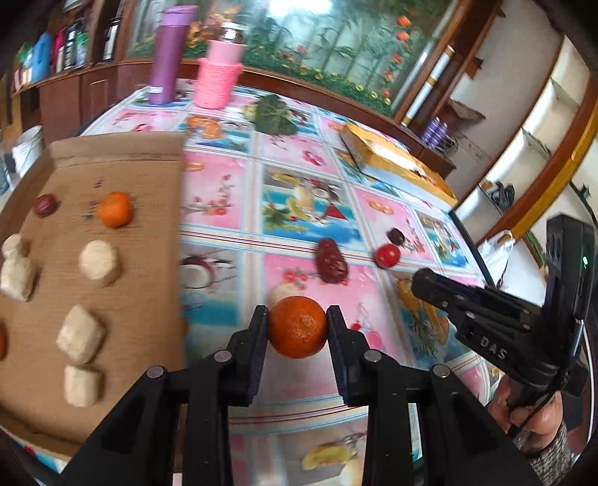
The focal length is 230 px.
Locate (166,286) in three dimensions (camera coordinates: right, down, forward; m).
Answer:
(-0.096, 0.026, 0.148)

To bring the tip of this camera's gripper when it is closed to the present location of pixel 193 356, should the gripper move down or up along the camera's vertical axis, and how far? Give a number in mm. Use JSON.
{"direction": "down", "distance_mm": 34}

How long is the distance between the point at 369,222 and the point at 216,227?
0.659ft

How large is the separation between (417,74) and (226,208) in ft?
5.259

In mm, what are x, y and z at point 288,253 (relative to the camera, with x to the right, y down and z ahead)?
(-9, 2, 216)

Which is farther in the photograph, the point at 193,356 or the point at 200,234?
the point at 200,234

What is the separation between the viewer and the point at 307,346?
3.93 inches

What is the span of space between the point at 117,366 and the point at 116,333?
2.3 cm

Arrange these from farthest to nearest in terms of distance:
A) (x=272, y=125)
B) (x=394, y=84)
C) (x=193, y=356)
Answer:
(x=394, y=84) > (x=272, y=125) > (x=193, y=356)

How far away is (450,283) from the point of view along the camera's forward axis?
0.572 ft

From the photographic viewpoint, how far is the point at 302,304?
11.0cm

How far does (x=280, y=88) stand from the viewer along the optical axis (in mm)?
1019

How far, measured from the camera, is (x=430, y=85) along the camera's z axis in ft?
3.686

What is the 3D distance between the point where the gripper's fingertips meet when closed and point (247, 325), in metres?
0.050

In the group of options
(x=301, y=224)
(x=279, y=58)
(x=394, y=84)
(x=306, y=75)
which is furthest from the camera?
(x=394, y=84)

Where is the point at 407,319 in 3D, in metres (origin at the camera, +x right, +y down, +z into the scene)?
(0.117, 0.072, 0.219)

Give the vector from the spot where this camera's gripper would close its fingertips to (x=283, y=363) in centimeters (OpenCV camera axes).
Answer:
(-1.0, 4.4, 1.9)

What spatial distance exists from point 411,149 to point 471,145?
0.557 m

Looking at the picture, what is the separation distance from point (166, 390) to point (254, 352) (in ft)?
0.122

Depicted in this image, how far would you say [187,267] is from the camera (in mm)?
167

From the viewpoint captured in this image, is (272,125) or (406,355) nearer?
(406,355)

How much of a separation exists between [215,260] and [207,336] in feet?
0.213

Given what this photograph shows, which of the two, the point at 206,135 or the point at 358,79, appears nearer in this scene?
the point at 206,135

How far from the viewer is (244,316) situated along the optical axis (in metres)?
0.162

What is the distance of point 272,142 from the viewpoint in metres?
0.348

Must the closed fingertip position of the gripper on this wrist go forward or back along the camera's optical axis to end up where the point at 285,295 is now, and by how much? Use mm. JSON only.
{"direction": "forward", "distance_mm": 56}

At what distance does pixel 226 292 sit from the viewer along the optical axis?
16.8cm
